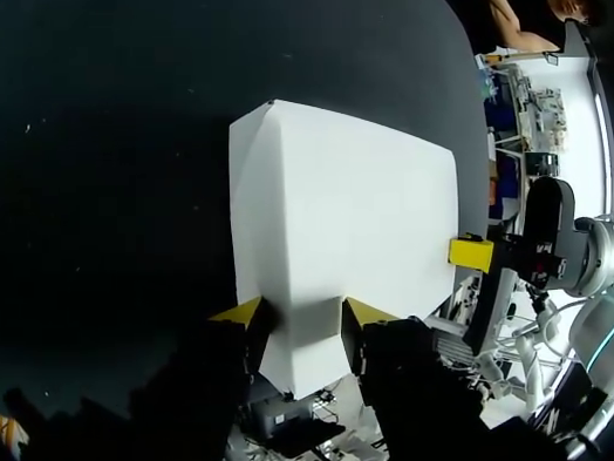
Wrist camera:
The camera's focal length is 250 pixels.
Input: Seen from the camera, which is farther off, the surface at [162, 58] or the surface at [411, 70]?
Output: That would be the surface at [411, 70].
Input: What depth would a depth sensor at the camera report for the box near [341, 216]?
Output: About 10.7 cm.
Input: Less than 30 cm between the lens and the surface at [373, 264]? Answer yes or no.
Output: Yes
Input: How far does the camera sit from the surface at [210, 19]?
Output: Looks like 9.4 cm.
Input: which of the surface at [164, 155] and the surface at [352, 34] does the camera see from farther away
Output: The surface at [352, 34] is the farther one.
